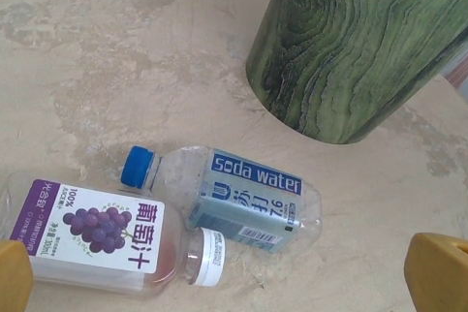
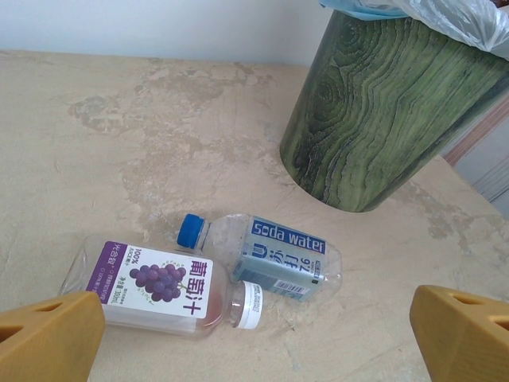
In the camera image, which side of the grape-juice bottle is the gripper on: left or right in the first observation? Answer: Right.
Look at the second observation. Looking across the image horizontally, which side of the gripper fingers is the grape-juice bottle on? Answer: Left.
